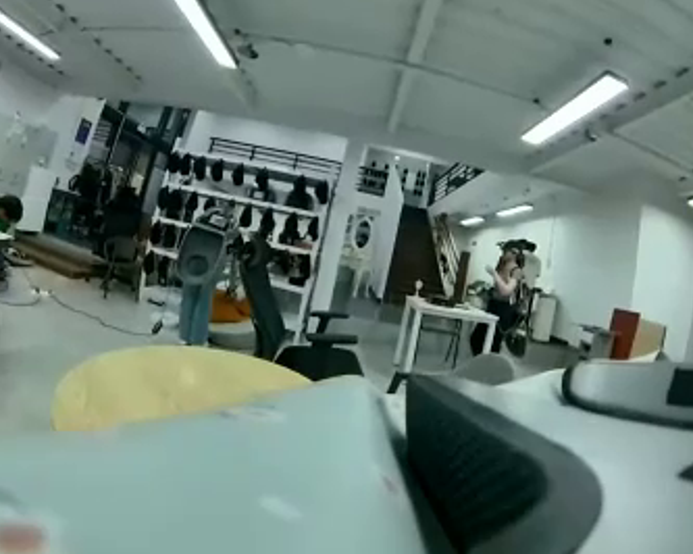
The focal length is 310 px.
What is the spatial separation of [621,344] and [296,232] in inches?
164.51

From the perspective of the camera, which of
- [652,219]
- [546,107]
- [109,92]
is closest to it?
[546,107]

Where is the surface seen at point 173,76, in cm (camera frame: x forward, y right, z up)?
(346.3, -241.4, 259.9)

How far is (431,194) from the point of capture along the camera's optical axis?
5.322 m

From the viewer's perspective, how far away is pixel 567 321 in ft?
13.732

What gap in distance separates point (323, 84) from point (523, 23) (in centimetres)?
226.4

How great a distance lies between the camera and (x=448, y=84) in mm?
2578

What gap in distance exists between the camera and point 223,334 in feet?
9.441

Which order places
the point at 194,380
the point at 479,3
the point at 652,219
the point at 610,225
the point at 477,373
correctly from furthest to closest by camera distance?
the point at 610,225
the point at 652,219
the point at 479,3
the point at 477,373
the point at 194,380

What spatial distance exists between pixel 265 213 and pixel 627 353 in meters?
4.630

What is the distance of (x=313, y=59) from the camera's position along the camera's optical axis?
267.7cm

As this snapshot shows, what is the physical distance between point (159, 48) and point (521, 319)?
5116mm

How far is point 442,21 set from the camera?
70.01 inches

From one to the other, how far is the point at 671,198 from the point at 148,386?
5476mm

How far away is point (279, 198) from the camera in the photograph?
11.664 ft

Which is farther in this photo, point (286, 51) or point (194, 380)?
point (286, 51)

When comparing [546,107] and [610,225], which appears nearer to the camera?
[546,107]

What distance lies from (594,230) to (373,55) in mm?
3939

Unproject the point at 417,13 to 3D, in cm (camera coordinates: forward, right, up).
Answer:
(176.4, 48.1, 192.0)

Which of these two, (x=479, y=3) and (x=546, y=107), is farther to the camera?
(x=546, y=107)

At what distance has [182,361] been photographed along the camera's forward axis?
0.794 m

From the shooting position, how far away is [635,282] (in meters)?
3.000

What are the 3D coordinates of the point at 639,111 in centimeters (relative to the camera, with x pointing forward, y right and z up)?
(176.4, 251.7, 135.3)
